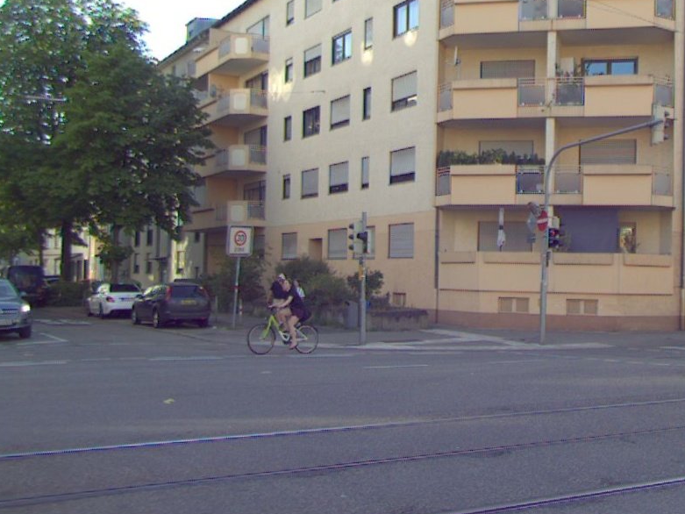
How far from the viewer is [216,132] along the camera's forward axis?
49.4 meters

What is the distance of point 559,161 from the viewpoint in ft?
97.0

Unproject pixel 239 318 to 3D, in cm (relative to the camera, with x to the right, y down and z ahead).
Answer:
(-344, 203, 3019)

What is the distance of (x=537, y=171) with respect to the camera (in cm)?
2784

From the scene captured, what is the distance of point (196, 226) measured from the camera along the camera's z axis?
55354mm

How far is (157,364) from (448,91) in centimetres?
1663

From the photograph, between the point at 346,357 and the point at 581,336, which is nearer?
the point at 346,357

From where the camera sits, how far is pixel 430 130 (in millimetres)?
29647

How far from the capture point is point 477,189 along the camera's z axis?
2834 centimetres

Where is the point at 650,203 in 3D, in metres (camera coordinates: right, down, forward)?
(10.51, -1.79, 28.40)

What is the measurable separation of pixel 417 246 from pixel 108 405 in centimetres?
2280

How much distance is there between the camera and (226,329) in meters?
26.3

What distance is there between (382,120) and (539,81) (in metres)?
8.10

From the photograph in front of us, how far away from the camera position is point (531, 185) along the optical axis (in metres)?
27.7

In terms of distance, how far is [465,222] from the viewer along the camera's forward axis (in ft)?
101

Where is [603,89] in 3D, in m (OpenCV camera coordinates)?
(8.44, -5.21, 27.03)

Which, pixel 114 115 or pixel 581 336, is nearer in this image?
pixel 581 336

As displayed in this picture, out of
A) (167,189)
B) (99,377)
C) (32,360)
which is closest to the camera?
(99,377)

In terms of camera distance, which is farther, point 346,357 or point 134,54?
point 134,54

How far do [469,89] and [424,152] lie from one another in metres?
3.60

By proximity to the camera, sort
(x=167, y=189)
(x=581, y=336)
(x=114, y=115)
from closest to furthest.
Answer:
(x=581, y=336) < (x=114, y=115) < (x=167, y=189)

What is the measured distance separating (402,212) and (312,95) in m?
9.89

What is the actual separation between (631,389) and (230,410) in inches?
197
